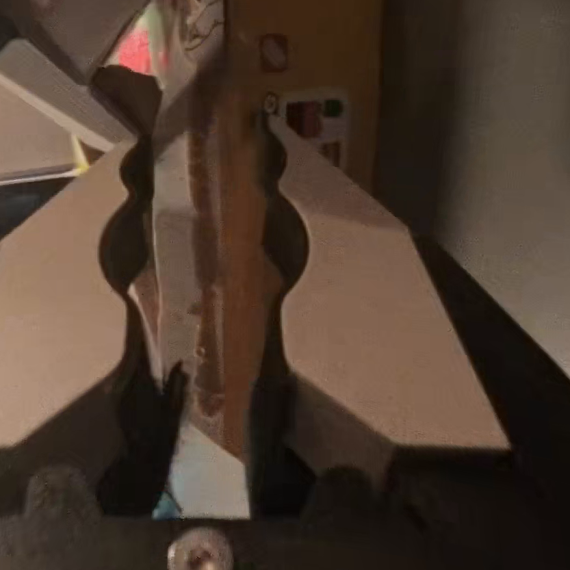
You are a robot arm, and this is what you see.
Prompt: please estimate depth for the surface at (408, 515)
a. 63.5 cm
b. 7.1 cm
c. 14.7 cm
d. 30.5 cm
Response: b

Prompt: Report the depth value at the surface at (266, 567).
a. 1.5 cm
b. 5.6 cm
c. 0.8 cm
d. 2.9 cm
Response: b

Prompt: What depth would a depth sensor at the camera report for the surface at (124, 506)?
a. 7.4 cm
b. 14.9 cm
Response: b

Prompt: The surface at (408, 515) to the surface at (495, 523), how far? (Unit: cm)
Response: 0.9 cm

